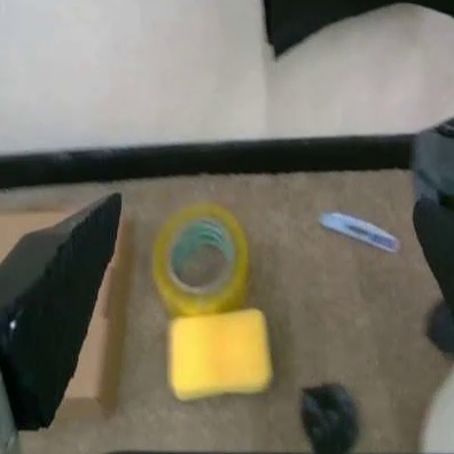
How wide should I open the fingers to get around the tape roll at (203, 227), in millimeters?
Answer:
For the tape roll at (203, 227), the width is 120 mm.
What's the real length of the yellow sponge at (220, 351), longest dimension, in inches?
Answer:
At its longest, the yellow sponge at (220, 351) measures roughly 4.5 in.
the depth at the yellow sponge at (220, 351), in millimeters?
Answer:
In camera coordinates, the yellow sponge at (220, 351) has a depth of 425 mm.
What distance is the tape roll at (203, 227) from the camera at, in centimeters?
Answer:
Along the camera's viewing axis, the tape roll at (203, 227) is 49.7 cm out.
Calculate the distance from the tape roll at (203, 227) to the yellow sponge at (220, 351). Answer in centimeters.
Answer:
The distance of the tape roll at (203, 227) from the yellow sponge at (220, 351) is about 12.9 cm.
